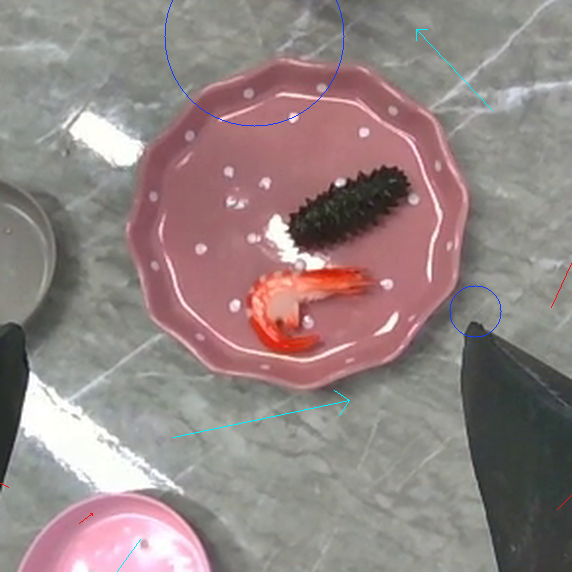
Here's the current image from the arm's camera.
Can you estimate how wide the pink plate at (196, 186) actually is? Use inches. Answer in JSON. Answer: {"answer_in": 7.6}
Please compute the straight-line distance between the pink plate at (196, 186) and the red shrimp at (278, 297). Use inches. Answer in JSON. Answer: {"answer_in": 3.5}
